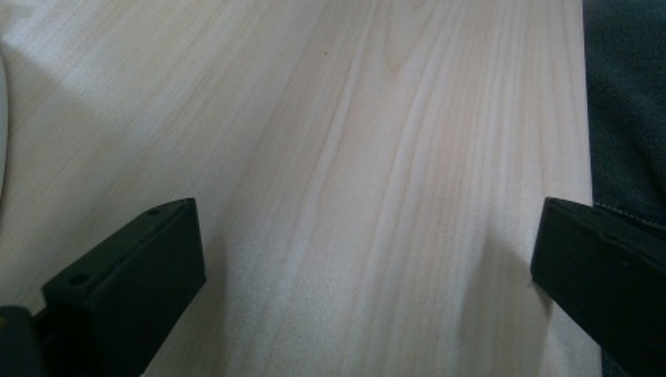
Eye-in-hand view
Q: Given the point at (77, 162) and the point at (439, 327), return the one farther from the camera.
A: the point at (77, 162)
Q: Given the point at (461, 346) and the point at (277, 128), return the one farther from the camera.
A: the point at (277, 128)
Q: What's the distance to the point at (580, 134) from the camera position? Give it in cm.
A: 12.4 centimetres
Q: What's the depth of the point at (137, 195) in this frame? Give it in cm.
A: 10.9 centimetres
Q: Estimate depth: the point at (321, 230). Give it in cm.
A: 10.6 centimetres
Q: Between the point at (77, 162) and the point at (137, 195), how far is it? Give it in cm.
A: 2.6 centimetres
